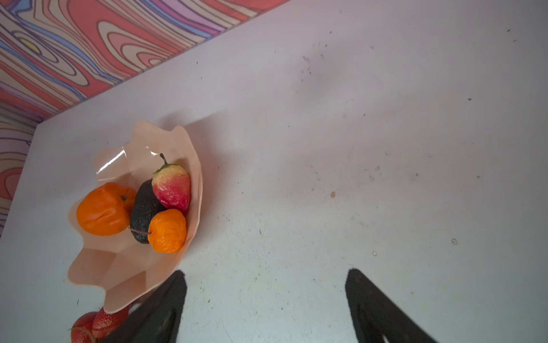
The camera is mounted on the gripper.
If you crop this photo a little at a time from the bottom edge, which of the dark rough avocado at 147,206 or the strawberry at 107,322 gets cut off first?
the strawberry
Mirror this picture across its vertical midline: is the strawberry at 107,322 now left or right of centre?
right
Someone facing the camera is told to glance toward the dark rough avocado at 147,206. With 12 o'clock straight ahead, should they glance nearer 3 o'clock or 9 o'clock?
3 o'clock
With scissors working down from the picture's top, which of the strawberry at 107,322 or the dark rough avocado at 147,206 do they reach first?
the dark rough avocado
